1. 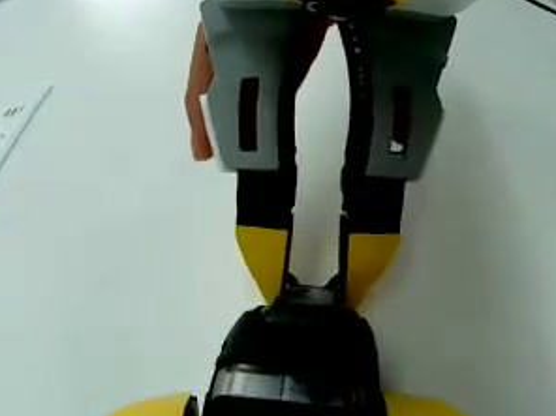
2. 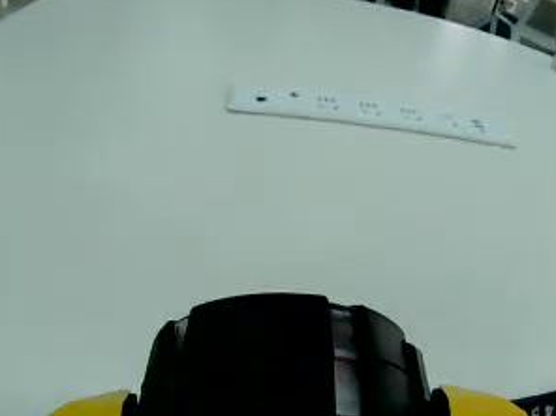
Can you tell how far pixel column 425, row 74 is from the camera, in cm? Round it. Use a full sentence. Pixel column 425, row 74 has a depth from the camera of 49 cm.
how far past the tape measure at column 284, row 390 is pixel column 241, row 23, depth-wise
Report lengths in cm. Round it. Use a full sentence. Compared with the tape measure at column 284, row 390, pixel column 241, row 23 is farther from the lens by 46 cm.
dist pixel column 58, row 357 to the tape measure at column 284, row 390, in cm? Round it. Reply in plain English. Straight-line distance, pixel column 58, row 357 to the tape measure at column 284, row 390: 13 cm.
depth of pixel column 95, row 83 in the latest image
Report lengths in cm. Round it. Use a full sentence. The range from the camera to pixel column 95, row 83 in the latest image is 35 cm.
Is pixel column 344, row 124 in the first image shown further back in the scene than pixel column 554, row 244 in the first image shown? Yes.
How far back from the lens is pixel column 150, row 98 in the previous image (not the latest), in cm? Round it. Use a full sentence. The z-distance from the camera to pixel column 150, row 98 in the previous image (not the latest) is 30 cm.
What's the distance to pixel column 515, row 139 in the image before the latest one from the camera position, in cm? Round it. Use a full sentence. Relative to the camera, pixel column 515, row 139 in the image before the latest one sits at a depth of 23 cm.
